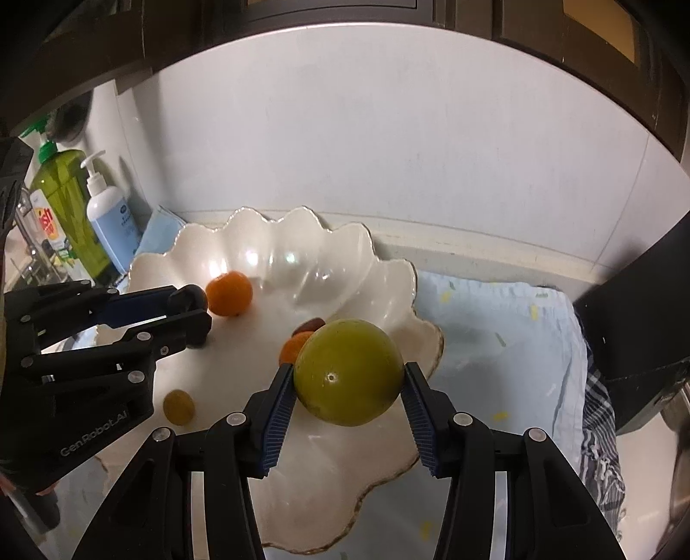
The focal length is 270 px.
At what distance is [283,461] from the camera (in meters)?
0.146

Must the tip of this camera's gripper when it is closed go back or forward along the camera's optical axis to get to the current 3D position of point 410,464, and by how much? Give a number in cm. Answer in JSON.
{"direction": "back", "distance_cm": 3.1}

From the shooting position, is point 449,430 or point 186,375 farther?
point 186,375

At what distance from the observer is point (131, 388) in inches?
2.55

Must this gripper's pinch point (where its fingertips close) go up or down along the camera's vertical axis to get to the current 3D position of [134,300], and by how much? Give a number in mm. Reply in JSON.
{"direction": "up", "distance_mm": 35}

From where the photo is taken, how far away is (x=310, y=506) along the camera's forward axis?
0.339 feet

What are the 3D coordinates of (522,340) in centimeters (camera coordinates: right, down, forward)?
(15.8, 4.0, 20.4)

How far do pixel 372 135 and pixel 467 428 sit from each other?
0.695 feet

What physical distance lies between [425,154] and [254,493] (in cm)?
27.8

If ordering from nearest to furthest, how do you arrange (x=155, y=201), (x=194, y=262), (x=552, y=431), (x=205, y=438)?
(x=205, y=438) → (x=552, y=431) → (x=194, y=262) → (x=155, y=201)

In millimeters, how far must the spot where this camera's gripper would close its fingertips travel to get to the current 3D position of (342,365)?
34

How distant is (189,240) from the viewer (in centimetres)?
23.1

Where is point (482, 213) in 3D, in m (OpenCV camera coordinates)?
(0.126, -0.080, 0.221)

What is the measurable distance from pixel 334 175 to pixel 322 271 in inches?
3.50

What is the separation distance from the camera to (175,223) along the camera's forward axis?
268 millimetres

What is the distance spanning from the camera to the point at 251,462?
0.063 m

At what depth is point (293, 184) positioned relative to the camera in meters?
0.236

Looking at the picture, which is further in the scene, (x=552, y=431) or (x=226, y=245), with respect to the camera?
(x=226, y=245)

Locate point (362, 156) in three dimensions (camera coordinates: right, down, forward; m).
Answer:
(0.011, -0.120, 0.205)

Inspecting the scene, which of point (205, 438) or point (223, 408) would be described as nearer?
point (205, 438)

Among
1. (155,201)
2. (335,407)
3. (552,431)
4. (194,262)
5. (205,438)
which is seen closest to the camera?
(205,438)

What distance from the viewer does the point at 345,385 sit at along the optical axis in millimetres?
96

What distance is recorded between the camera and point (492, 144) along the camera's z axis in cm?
17.0

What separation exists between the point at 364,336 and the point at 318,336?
0.020 metres

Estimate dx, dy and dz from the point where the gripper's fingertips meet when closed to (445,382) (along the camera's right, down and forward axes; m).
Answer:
(0.075, 0.031, 0.062)

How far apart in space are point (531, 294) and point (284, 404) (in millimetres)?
242

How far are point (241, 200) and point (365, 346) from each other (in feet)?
0.766
